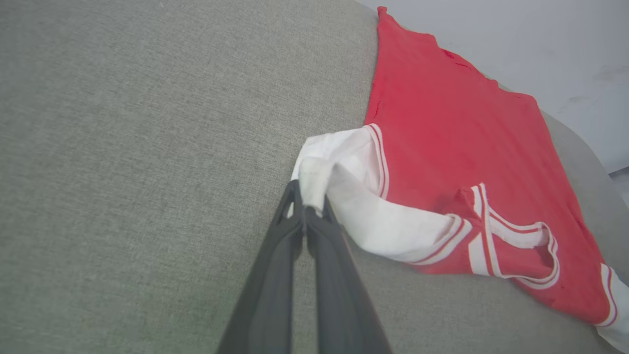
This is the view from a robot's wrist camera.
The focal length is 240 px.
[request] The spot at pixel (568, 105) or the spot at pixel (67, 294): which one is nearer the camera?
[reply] The spot at pixel (67, 294).
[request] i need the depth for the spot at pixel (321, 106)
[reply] 22.0 centimeters.
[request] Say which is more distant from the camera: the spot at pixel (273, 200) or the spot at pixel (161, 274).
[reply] The spot at pixel (273, 200).
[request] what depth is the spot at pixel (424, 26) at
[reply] 57.1 centimeters.
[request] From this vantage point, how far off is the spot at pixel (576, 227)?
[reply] 29.6 centimeters.
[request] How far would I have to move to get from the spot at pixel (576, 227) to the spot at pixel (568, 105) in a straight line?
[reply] 62.5 centimeters.
